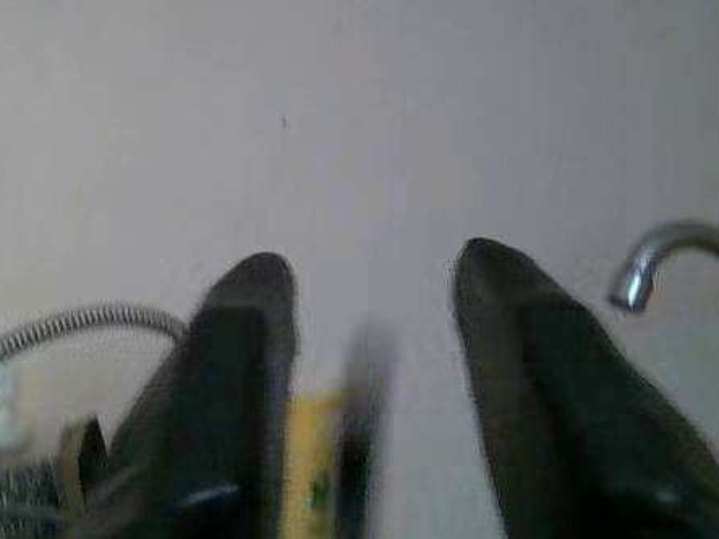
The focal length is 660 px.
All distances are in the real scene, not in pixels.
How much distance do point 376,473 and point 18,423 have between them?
32.1 centimetres

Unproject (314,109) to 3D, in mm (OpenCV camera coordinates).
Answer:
(-43, -153, 613)

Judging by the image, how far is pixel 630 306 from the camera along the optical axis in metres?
0.387

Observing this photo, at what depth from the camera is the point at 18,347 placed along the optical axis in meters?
0.422

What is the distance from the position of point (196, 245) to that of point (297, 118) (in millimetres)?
153

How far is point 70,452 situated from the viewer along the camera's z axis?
0.516m

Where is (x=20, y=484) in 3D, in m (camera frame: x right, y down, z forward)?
(-0.277, 0.176, 0.528)

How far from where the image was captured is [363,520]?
0.550m

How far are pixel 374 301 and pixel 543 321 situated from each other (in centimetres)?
50.1

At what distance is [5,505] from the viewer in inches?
20.54

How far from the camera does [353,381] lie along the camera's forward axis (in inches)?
22.32

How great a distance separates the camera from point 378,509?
55.0 centimetres

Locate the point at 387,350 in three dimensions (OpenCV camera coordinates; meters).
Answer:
(0.023, 0.068, 0.567)

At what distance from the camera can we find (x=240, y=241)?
1.952ft

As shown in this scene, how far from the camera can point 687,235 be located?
1.323ft
